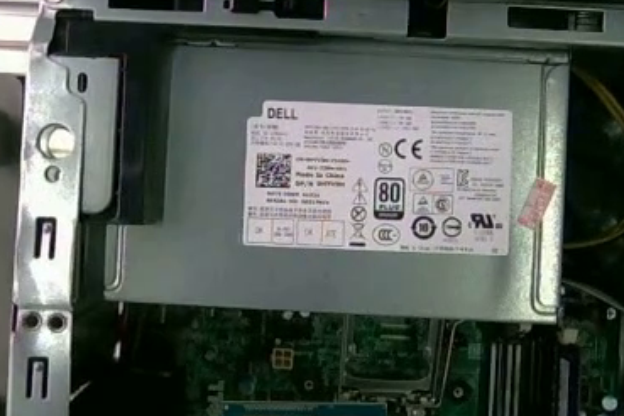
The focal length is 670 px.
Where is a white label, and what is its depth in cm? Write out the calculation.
Location: (354, 178)
Opposite edges: (245, 172), (510, 184)
Apparent span = sqrt((510 - 245)^2 + (184 - 172)^2) = 265 px
Actual span ≈ 7.7 cm
Depth = focal length * actual span / apparent span = 670 * 7.7 / 265 = 19.5 cm
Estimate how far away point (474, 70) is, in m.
0.195
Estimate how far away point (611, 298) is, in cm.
32.5
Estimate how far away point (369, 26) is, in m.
0.187
